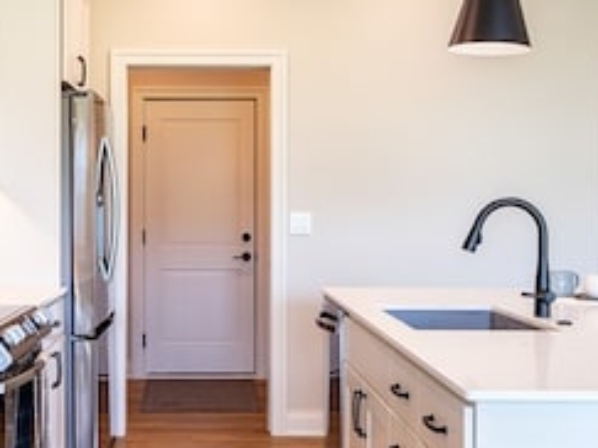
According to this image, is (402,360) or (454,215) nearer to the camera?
(402,360)

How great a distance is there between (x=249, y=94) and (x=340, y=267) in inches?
81.3

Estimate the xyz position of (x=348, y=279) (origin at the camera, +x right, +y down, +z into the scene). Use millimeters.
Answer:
(251, 302, 4682)

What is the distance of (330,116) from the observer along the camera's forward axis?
15.3 feet

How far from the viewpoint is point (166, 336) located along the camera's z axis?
6.28m

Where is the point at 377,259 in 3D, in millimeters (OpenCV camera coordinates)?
(410, 195, 4703)

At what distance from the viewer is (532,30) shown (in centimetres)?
479

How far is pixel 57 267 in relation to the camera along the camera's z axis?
3.53 metres

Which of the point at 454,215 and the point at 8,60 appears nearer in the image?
the point at 8,60

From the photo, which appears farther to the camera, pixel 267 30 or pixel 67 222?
pixel 267 30

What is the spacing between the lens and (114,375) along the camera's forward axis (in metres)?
4.24

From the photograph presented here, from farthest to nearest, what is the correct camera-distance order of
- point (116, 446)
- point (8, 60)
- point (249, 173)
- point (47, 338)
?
1. point (249, 173)
2. point (116, 446)
3. point (8, 60)
4. point (47, 338)

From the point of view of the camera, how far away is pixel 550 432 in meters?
1.73

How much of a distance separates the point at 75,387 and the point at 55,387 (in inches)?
15.7

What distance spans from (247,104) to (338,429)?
3466 millimetres

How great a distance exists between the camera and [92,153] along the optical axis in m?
3.67

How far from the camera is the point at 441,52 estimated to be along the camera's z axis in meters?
4.71

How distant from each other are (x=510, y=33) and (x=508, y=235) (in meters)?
1.85

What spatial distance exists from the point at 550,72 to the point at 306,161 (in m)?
1.38

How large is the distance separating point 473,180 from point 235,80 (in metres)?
2.22

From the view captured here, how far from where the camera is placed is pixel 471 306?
3091mm

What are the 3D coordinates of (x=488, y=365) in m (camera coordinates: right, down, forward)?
(0.40, 0.31, 1.91)

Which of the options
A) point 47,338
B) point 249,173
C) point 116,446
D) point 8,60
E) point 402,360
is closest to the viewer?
point 402,360
